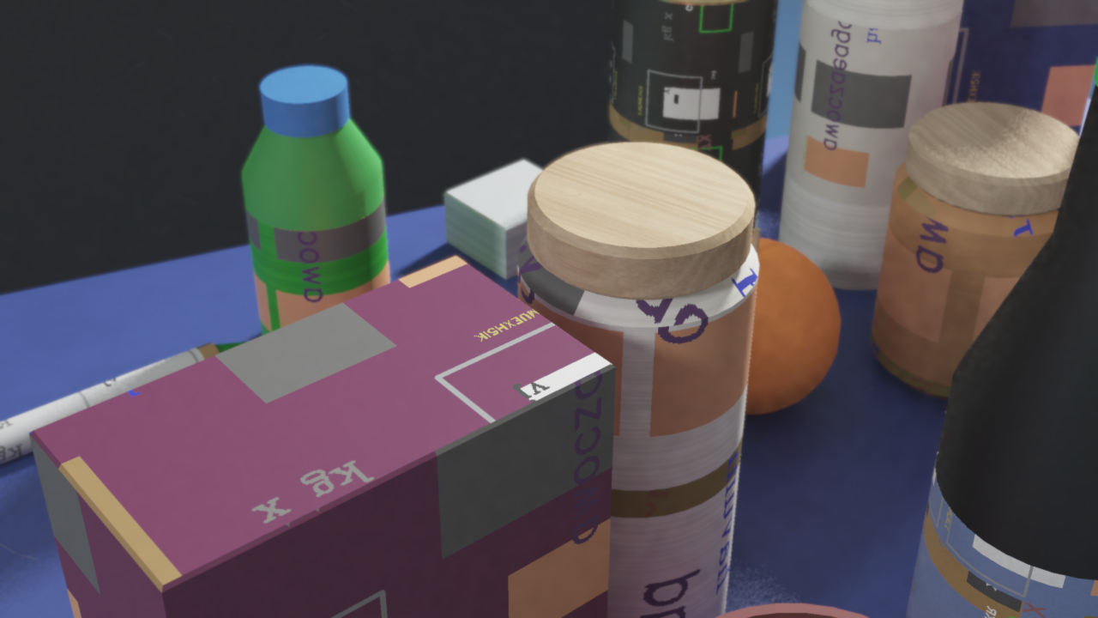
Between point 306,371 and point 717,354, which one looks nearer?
point 306,371

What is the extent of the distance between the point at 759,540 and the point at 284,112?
0.216 m

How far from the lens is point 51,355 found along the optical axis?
0.571 metres

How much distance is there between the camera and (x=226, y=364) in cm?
31.8

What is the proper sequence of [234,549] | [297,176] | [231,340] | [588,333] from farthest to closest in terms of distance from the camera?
[231,340]
[297,176]
[588,333]
[234,549]

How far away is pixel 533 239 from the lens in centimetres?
36.9

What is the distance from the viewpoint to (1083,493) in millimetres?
298

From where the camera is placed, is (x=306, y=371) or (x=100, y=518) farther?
(x=306, y=371)

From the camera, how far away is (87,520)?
0.287 metres

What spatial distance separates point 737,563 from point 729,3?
21.5 cm

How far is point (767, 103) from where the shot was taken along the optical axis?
0.606m

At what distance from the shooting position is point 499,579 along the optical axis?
32.6 cm

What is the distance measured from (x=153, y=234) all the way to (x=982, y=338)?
79.1cm

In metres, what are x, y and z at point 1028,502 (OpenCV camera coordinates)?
(0.099, 0.040, 0.306)

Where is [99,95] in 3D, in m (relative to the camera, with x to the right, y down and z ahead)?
(-0.290, -0.137, 0.951)

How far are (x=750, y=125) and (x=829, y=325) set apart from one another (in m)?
0.116

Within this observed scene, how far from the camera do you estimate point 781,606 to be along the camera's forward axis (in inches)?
13.82

